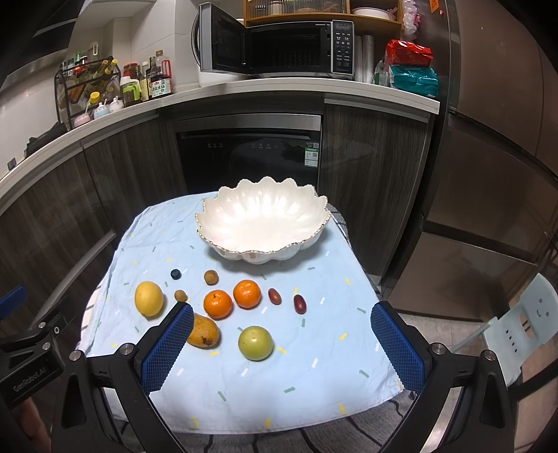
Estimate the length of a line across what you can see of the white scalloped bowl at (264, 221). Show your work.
True size ≈ 27.0 cm
Edges: (197, 230), (327, 209)
Size in pixels = √((327 - 197)² + (230 - 209)²) = 132 px
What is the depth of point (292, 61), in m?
0.616
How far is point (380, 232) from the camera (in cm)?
72.8
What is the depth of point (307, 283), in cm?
37.2
